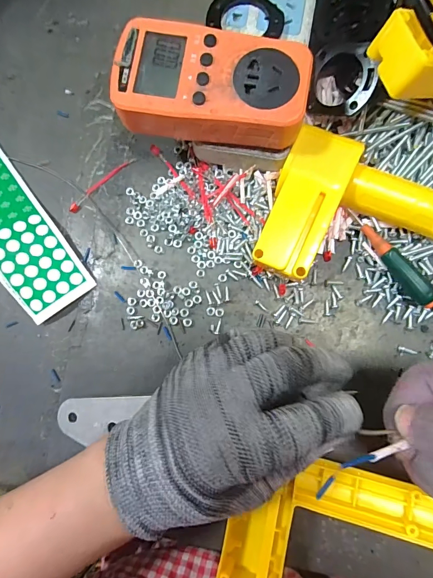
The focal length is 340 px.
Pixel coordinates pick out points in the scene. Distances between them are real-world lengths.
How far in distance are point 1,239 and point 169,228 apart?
140mm

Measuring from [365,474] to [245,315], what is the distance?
0.138 meters

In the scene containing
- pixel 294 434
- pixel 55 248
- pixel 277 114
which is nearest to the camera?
pixel 294 434

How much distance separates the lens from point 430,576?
9.62 inches

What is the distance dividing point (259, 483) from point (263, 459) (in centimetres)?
2.8

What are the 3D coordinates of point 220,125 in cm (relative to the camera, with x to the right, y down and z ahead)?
(0.3, -10.8, 22.5)

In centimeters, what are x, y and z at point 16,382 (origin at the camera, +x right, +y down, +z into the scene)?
(-17.2, 8.1, 29.3)

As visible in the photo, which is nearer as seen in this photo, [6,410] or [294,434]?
[294,434]

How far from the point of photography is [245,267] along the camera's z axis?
276 millimetres

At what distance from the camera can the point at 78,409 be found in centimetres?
27.0

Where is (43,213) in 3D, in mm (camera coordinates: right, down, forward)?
(-152, -66, 300)

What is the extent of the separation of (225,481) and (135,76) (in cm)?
24.4

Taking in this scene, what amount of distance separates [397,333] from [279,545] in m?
0.179

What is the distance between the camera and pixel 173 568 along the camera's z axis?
25.6cm

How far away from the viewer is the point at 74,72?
0.316m

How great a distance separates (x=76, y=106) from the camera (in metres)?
0.316

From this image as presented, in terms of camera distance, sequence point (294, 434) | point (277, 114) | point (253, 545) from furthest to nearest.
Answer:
1. point (253, 545)
2. point (277, 114)
3. point (294, 434)

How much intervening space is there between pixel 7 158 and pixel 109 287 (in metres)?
0.158

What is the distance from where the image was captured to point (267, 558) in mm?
246

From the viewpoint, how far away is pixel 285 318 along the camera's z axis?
27.1 cm

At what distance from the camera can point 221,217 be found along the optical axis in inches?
11.02

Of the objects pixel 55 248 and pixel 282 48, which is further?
pixel 55 248

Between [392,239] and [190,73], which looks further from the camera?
[392,239]
